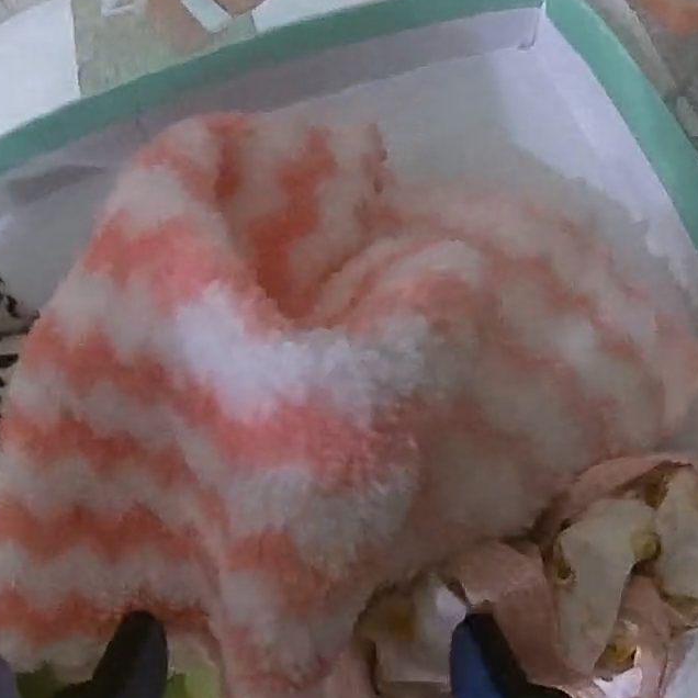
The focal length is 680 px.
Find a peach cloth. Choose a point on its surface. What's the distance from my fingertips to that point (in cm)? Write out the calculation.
Where the fingertips would meet: pixel (306, 634), depth ≈ 12.9 cm
Peach cloth: pixel (194, 435), depth ≈ 10.7 cm
Forward = object depth − fingertip depth = 10.7 − 12.9 = -2.2 cm
Right of the fingertips ≈ -1.8 cm
Down from the fingertips ≈ -3.9 cm
Distance = √(forward² + right² + down²) = √((-2.2)² + (-1.8)² + (-3.9)²) = 4.8 cm
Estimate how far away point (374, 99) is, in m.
0.170
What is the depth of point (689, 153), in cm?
12.9
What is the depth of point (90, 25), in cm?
19.5
